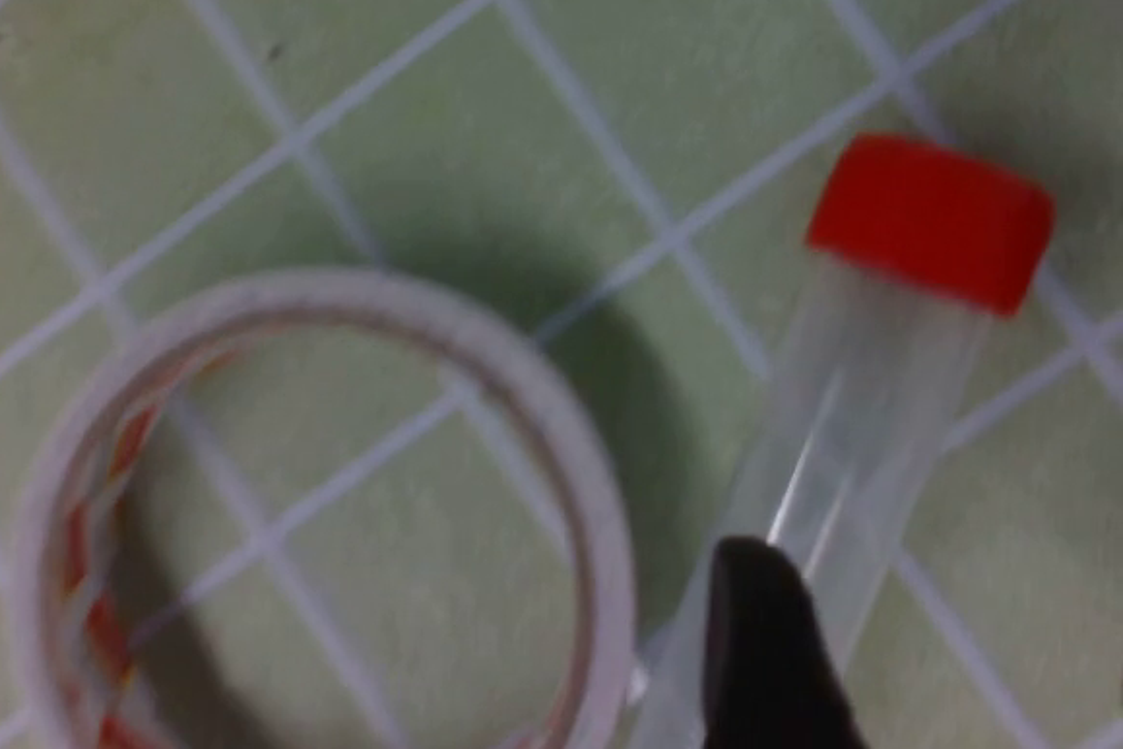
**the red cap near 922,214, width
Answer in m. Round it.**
Probably around 0.02m.

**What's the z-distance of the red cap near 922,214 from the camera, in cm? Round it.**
It's 16cm away.

